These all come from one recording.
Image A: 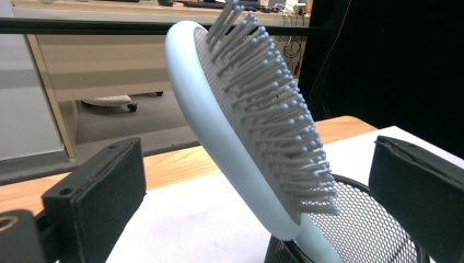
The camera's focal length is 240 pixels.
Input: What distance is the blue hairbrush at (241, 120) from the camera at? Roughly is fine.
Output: roughly 84mm
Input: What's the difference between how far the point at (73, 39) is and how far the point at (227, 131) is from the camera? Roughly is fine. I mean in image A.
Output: roughly 932mm
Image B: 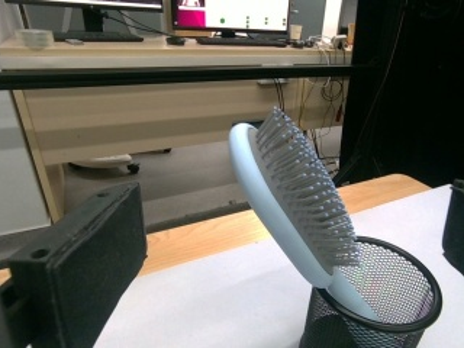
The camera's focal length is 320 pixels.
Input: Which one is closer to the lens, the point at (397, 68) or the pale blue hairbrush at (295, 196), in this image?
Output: the pale blue hairbrush at (295, 196)
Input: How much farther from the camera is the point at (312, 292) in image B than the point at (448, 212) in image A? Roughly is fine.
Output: 163mm
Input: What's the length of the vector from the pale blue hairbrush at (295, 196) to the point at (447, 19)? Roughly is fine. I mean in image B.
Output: roughly 1445mm
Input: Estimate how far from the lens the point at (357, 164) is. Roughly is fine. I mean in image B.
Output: roughly 1426mm
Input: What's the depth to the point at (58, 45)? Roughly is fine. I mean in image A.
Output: roughly 998mm
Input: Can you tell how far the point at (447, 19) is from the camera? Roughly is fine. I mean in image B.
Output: roughly 1170mm
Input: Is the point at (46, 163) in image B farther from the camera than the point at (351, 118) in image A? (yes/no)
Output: yes
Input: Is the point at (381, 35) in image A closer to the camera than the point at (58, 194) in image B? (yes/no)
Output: yes
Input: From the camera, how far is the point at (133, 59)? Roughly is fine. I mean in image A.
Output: roughly 1166mm
